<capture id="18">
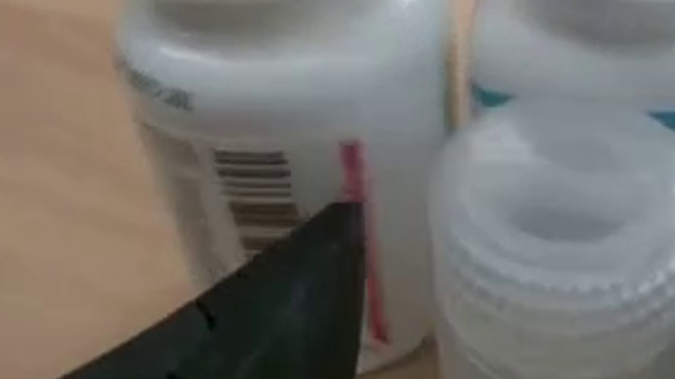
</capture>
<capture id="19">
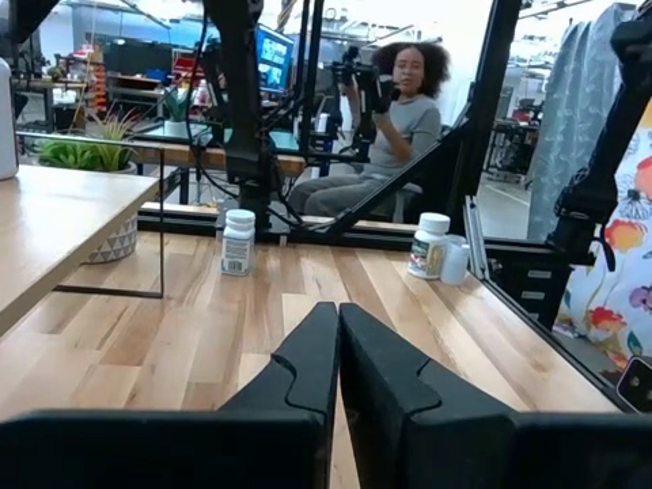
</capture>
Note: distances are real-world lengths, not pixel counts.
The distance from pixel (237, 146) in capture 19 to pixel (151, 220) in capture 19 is 0.20 m.
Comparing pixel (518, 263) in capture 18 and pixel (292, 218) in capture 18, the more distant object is pixel (292, 218) in capture 18.
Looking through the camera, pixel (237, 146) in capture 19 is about 0.69 m away.
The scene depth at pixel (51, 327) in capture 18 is 0.16 m.
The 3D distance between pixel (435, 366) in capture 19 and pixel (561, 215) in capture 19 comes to 0.90 m.
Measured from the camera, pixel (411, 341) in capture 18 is 0.14 m away.
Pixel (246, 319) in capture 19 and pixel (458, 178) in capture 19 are 0.47 m apart.
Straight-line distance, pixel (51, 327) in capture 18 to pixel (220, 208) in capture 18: 0.06 m.
